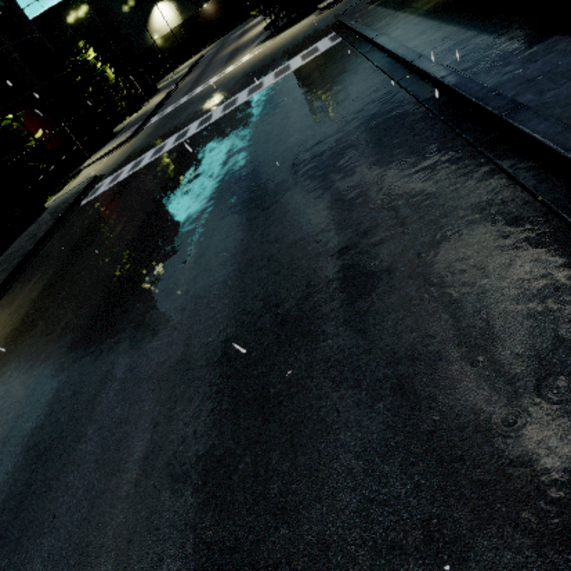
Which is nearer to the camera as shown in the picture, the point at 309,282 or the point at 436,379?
the point at 436,379

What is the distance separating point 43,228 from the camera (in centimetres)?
2146

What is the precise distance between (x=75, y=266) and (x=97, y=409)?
866 cm

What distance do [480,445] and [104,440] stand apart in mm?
4732

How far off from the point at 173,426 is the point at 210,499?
54.3 inches

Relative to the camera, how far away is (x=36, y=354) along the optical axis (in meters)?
9.61

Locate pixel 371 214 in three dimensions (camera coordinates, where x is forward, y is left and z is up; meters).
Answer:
(6.81, -1.28, 1.01)

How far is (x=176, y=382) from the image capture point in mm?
5945

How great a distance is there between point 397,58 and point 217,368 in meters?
10.0

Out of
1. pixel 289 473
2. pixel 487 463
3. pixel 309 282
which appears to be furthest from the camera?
pixel 309 282

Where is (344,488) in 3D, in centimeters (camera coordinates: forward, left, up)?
(346, -49, -168)

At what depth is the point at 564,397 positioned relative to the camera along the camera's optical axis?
10.5 ft

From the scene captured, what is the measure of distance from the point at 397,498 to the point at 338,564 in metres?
0.65

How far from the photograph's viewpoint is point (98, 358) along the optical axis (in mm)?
7800

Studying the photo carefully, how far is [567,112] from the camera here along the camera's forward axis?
5.72 metres

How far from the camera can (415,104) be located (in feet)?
30.9

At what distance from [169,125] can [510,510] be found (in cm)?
2933

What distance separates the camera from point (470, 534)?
2764 millimetres

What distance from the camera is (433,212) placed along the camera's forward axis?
6013 millimetres

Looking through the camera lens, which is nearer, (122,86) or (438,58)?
(438,58)

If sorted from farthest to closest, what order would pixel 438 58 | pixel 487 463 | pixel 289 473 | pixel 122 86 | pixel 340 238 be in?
pixel 122 86
pixel 438 58
pixel 340 238
pixel 289 473
pixel 487 463

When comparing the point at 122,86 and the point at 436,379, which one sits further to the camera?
the point at 122,86

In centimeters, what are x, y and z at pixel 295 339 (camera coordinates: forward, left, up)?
(536, -11, -68)
